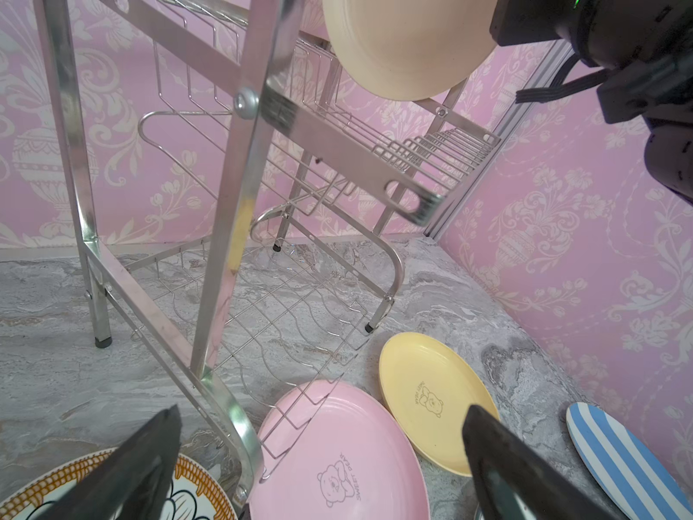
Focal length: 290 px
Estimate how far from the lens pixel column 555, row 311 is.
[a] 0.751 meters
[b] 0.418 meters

[a]

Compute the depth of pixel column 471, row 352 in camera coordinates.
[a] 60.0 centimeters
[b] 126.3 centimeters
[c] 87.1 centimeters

[a]

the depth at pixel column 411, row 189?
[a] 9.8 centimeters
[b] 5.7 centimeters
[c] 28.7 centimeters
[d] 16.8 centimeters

[a]

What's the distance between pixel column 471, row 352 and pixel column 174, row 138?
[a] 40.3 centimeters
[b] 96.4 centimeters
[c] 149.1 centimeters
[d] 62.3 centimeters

[d]

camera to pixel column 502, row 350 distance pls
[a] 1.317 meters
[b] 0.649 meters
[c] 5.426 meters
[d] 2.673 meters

[b]

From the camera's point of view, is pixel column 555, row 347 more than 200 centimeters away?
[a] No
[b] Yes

[a]

